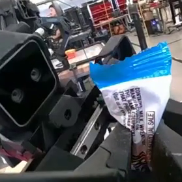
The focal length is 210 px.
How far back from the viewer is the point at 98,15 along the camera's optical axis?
5.282m

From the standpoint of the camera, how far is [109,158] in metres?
0.065

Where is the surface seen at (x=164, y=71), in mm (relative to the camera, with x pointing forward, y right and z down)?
(87, 32, -8)

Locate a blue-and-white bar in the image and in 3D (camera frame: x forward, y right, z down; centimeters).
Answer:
[137,100], at (9.1, 2.0, 0.4)

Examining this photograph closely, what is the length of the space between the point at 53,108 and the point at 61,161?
3.5cm

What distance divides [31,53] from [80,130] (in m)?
0.065

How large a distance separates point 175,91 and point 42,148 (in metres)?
2.723

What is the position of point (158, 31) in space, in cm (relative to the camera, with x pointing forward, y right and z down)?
(589.8, 195.7, -172.9)

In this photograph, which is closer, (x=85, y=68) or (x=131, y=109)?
(x=131, y=109)

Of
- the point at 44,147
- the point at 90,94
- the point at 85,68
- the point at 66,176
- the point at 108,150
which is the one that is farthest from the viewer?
the point at 85,68

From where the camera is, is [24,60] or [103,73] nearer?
[103,73]

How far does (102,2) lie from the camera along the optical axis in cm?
524.7

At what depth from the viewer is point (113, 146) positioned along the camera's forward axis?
73mm

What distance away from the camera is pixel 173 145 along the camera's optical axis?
7.1cm

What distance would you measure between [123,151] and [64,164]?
0.067 meters

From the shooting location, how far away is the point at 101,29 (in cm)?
537.4

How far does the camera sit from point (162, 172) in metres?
0.078

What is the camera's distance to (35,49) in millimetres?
131
